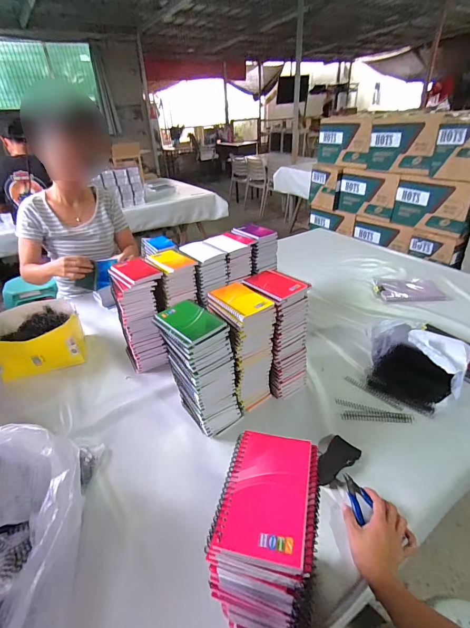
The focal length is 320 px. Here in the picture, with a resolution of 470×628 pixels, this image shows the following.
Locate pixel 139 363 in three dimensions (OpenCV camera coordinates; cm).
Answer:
(-26.1, 13.6, 87.9)

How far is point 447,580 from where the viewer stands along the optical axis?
3.562 feet

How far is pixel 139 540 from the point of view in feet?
1.713

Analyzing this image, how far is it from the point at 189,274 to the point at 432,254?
4.953 feet

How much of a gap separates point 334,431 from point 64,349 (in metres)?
0.723

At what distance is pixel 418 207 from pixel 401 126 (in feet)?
1.421

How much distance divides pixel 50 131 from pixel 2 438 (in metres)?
1.129

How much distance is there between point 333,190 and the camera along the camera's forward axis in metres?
2.168

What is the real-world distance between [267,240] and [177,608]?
33.38 inches

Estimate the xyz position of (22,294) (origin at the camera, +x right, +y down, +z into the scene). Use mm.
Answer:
(-1187, -107, 1799)

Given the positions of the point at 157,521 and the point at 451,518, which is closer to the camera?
the point at 157,521

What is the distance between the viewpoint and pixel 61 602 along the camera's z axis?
1.376 ft

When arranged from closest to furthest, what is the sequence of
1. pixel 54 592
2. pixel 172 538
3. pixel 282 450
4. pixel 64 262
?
pixel 282 450
pixel 54 592
pixel 172 538
pixel 64 262

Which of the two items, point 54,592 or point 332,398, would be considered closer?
point 54,592

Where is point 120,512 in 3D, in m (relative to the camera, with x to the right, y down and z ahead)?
(-0.200, 0.347, 0.563)

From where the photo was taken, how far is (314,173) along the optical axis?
2231mm

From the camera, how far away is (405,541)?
1.687ft

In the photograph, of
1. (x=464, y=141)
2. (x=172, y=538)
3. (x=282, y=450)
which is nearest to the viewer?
(x=282, y=450)

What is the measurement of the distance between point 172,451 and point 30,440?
287 millimetres

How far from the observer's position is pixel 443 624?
0.346 m

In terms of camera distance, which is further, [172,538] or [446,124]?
[446,124]

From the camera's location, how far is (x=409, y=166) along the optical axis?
1.735 m

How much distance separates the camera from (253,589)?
0.301 meters
